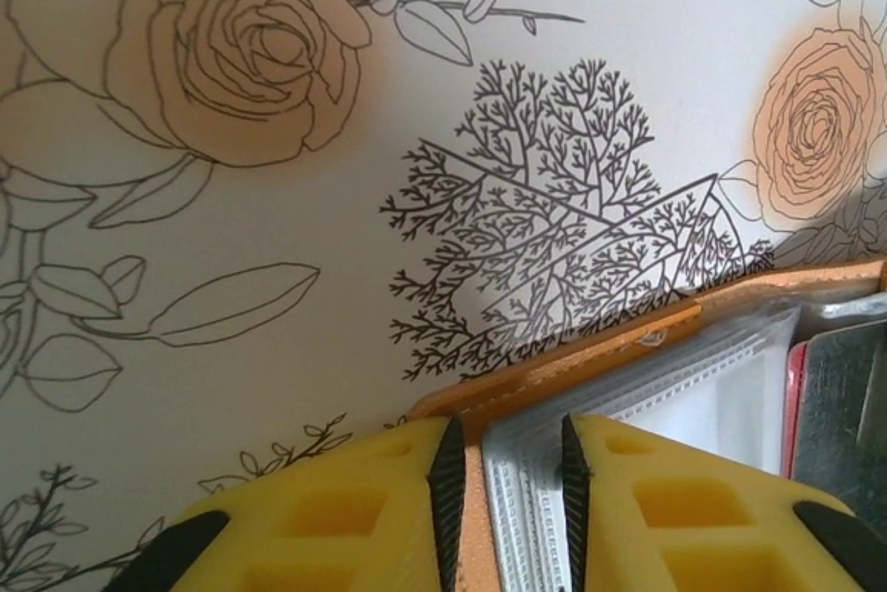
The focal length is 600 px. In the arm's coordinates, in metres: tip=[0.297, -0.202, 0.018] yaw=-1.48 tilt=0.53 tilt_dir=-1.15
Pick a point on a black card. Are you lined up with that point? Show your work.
Black card: pixel (884, 415)
Where the gripper would land: (508, 442)
Error right in the picture ≈ 0.093 m
Error up in the picture ≈ -0.023 m (measured parallel to the ground, though from here the point appears above the landing spot)
Picture right, in the arm's axes = (cos(yaw), sin(yaw)) = (cos(-1.48), sin(-1.48)) = (0.091, -0.996)
Picture up, in the arm's axes = (-sin(yaw), cos(yaw)) = (0.996, 0.091)
Move = error right · picture right + error up · picture up = 0.093 · (0.091, -0.996) + (-0.023) · (0.996, 0.091) = (-0.014, -0.095) m
New position = tip + move = (0.297, -0.202) + (-0.014, -0.095) = (0.283, -0.297) m
Length of the move = √((-0.014)² + (-0.095)²) = 0.096 m
Lined up (within 0.02 m)? 0.096 ≥ 0.02, so no
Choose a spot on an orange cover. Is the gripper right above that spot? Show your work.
Orange cover: pixel (615, 349)
Where the gripper would land: (508, 442)
Error right in the picture ≈ 0.024 m
Error up in the picture ≈ 0.008 m
Picture right, in the arm's axes = (cos(yaw), sin(yaw)) = (cos(-1.48), sin(-1.48)) = (0.091, -0.996)
Picture up, in the arm's axes = (-sin(yaw), cos(yaw)) = (0.996, 0.091)
Move = error right · picture right + error up · picture up = 0.024 · (0.091, -0.996) + 0.008 · (0.996, 0.091) = (0.010, -0.023) m
New position = tip + move = (0.297, -0.202) + (0.010, -0.023) = (0.307, -0.225) m
Length of the move = √(0.010² + (-0.023)²) = 0.025 m
Lined up (within 0.02 m)? 0.025 ≥ 0.02, so no
